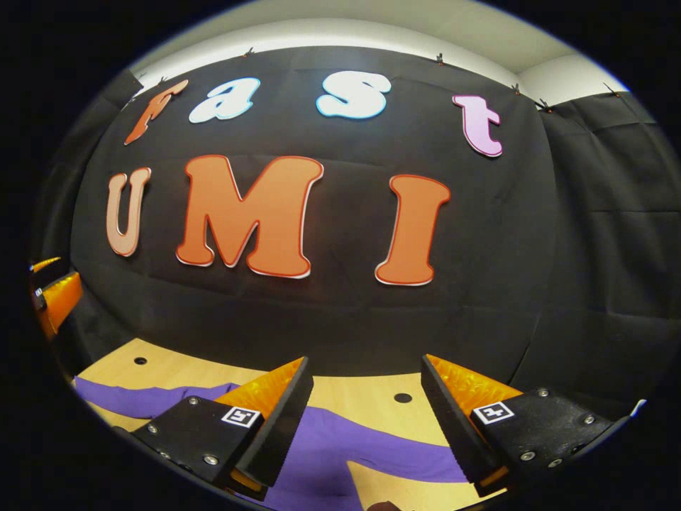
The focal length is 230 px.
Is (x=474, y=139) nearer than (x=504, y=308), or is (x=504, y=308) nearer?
(x=474, y=139)

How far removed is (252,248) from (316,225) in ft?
0.53

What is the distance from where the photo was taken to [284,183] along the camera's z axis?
0.48 metres

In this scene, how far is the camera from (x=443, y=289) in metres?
0.57

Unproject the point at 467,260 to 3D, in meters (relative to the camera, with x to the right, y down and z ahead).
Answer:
(0.343, 0.012, 0.555)

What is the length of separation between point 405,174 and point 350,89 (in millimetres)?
344

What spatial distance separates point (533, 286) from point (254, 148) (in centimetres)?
97.8

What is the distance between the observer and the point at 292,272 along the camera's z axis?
0.52 metres

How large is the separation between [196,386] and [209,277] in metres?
0.37

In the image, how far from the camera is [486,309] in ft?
1.94

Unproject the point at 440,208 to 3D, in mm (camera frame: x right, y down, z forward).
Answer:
(244, -135, 517)

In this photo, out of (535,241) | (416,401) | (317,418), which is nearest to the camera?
(317,418)

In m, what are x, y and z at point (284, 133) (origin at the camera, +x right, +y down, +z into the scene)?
(-0.143, -0.337, 0.473)

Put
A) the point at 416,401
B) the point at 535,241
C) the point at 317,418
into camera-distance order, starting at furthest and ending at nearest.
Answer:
the point at 535,241 > the point at 416,401 > the point at 317,418

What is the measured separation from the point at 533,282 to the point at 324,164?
788mm

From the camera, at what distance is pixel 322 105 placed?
47.9cm

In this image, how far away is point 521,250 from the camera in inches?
22.19

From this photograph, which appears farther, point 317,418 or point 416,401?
point 416,401

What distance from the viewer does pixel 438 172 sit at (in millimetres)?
513

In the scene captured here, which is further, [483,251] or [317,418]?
[483,251]

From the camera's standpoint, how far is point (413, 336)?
0.61 m

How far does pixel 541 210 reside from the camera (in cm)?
54.8

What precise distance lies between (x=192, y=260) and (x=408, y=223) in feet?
1.80
